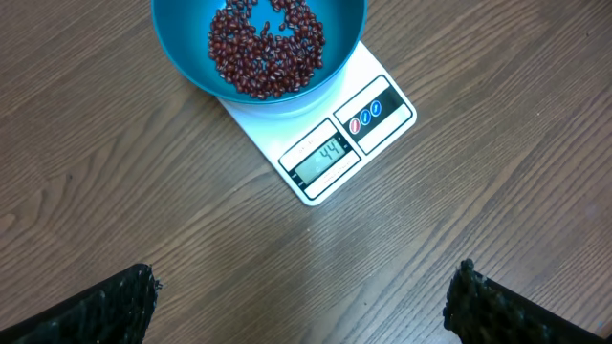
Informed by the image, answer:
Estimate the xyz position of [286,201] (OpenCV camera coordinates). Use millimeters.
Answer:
(-22, 30, 329)

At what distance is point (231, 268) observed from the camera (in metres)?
0.322

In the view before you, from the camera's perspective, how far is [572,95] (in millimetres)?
349

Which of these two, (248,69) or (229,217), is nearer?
(248,69)

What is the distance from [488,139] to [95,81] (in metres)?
0.434

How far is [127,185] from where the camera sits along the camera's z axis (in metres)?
0.325

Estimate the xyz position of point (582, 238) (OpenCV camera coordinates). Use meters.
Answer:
(0.301, 0.072, 0.336)

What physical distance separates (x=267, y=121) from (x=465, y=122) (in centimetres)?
21.7

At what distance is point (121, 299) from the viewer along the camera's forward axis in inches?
3.12

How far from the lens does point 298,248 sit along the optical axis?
1.068ft

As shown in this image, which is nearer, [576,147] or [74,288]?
[74,288]

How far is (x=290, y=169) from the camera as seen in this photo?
0.312 m

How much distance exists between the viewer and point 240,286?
32.1 cm

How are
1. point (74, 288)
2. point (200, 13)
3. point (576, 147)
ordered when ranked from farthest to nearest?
point (576, 147), point (74, 288), point (200, 13)

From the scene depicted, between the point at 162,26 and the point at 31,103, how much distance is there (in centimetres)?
21.0

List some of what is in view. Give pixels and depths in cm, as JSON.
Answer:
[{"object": "teal bowl", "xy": [177, 38], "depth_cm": 25.6}]

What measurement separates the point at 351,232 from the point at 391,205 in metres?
0.052

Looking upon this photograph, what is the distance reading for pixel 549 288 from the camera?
330 mm
